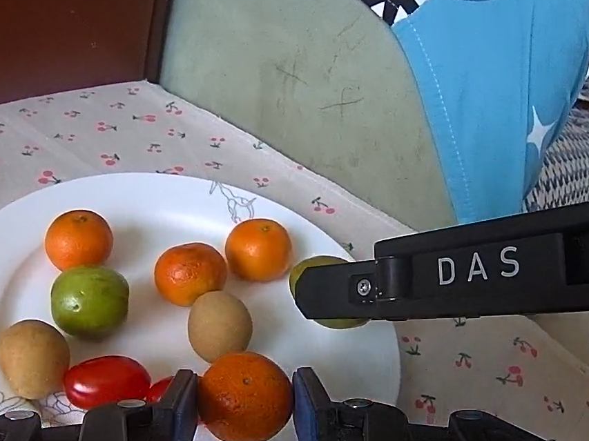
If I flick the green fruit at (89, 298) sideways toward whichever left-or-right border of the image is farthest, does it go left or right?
right
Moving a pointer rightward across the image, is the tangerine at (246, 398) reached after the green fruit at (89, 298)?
yes
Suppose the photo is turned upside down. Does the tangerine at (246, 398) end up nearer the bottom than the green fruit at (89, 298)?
no
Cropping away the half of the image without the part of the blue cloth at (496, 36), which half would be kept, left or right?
right
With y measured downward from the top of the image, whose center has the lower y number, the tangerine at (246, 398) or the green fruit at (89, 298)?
the green fruit
